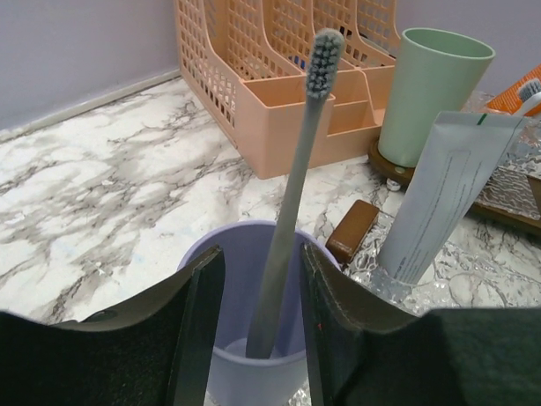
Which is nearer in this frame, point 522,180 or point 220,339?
point 220,339

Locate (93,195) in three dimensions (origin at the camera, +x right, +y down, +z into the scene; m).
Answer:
(-0.177, -0.007, 0.347)

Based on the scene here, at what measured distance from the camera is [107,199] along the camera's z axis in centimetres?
34.5

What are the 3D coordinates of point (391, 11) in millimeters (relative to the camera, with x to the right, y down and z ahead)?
(198, -313, 562)

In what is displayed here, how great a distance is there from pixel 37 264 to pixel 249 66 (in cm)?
39.1

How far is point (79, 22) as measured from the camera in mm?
453

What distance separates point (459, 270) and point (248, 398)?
24.1 cm

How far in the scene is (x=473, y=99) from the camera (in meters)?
0.348

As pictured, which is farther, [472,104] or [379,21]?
[379,21]

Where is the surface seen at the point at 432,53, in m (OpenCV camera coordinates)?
(0.143, -0.132, 0.301)

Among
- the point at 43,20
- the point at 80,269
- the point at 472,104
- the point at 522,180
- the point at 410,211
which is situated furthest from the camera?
the point at 43,20

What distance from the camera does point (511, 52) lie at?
0.559 m

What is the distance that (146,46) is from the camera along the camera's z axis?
55.3 centimetres

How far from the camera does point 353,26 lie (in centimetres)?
53.6

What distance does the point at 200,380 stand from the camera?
0.106 meters

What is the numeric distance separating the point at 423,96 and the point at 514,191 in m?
0.154

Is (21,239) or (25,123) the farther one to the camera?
(25,123)

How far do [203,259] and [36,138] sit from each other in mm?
397

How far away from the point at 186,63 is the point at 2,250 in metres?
0.373

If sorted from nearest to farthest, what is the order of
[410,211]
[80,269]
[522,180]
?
[410,211], [80,269], [522,180]

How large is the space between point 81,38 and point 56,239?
307 millimetres

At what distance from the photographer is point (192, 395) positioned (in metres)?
0.096

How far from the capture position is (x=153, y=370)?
0.218ft
